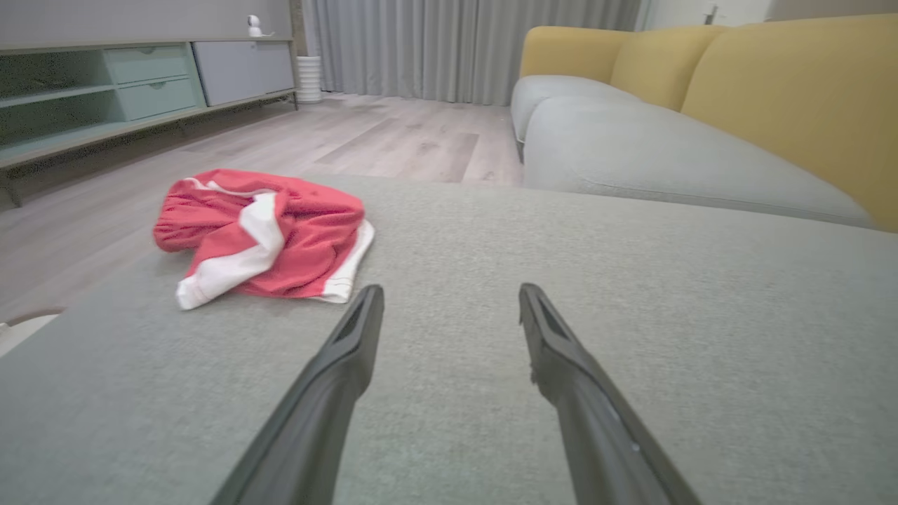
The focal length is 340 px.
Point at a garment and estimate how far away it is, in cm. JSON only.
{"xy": [278, 232], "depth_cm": 22.1}
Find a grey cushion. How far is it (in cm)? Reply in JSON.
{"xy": [628, 149], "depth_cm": 68.0}
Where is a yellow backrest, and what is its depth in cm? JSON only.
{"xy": [793, 88], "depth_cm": 82.6}
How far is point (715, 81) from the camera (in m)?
1.18
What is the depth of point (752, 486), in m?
0.14
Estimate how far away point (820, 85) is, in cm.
74.6
